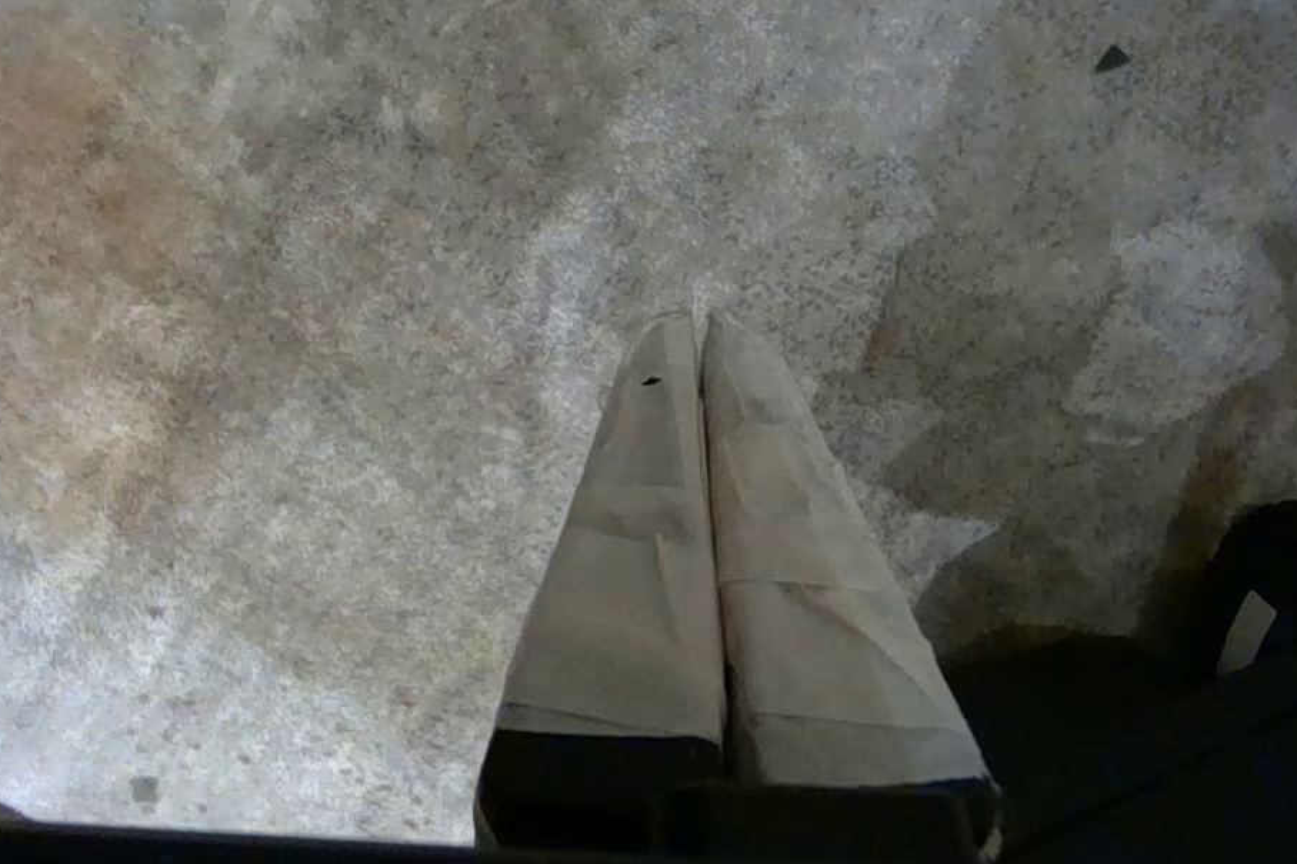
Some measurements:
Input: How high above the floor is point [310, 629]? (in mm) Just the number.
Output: 0
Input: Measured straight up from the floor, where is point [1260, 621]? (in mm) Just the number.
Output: 48
